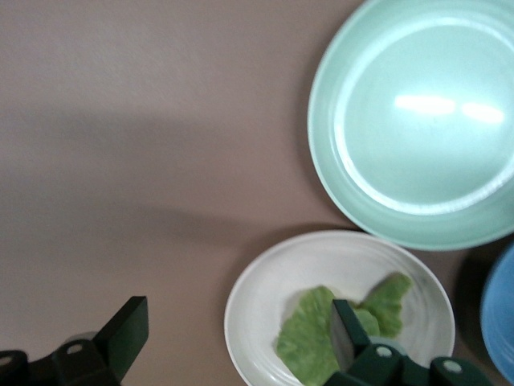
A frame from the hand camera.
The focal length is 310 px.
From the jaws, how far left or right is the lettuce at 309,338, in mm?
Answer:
57mm to the right, approximately.
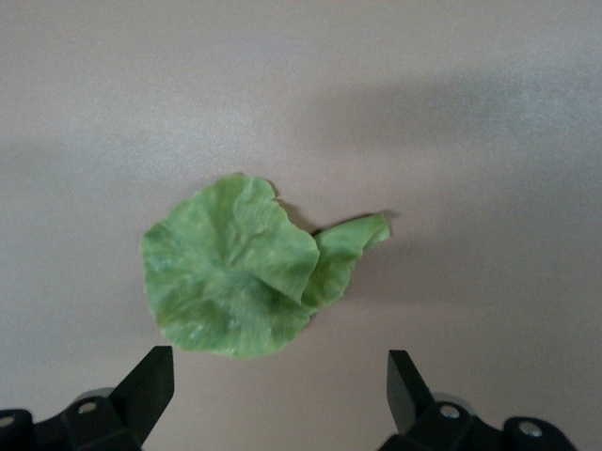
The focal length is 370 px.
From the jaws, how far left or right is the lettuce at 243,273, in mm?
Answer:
26mm to the left, approximately.
